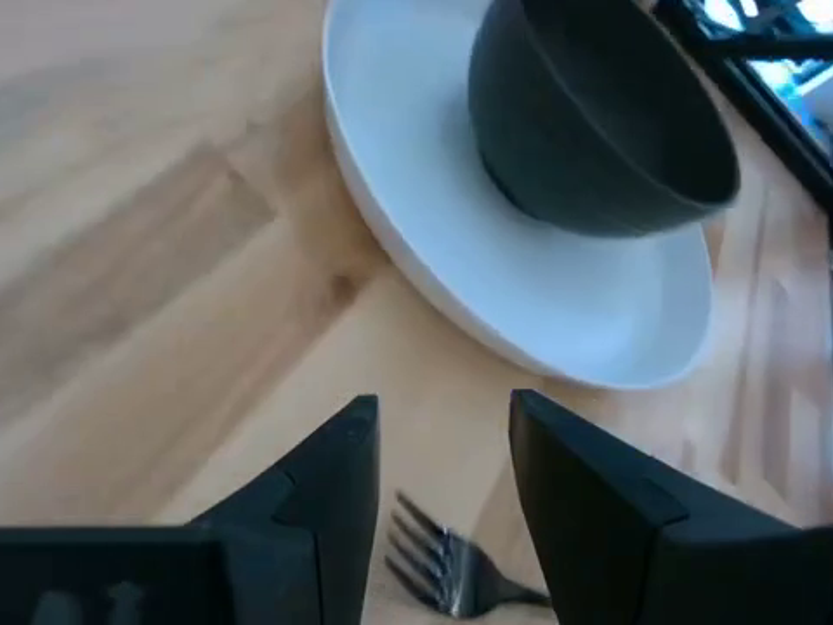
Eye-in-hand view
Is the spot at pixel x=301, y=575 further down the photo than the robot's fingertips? Yes.
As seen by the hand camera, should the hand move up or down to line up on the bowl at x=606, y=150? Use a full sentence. To be aimed dead at the bowl at x=606, y=150, I should move in my camera view up.
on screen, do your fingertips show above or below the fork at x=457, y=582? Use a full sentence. In the photo, the fingertips are above the fork at x=457, y=582.
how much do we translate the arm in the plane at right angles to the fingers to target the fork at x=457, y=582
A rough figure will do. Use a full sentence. The lateral and vertical move bringing the gripper in line with the fork at x=457, y=582 is 1 in to the right and 4 in down.
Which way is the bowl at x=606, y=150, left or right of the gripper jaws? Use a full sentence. The bowl at x=606, y=150 is positioned to the gripper's right.
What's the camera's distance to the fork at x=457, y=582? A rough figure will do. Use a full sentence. From where the picture was taken, the fork at x=457, y=582 is about 8 in away.
